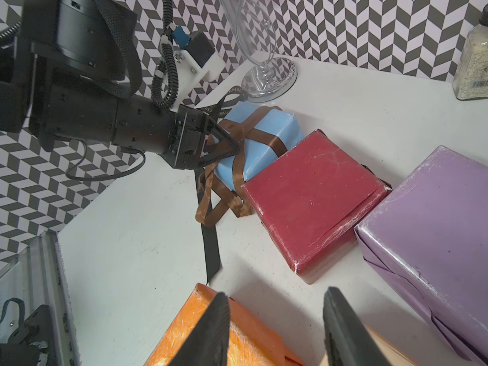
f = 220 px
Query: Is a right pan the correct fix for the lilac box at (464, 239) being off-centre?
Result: yes
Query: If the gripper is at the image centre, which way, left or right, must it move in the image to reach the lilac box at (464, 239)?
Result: right
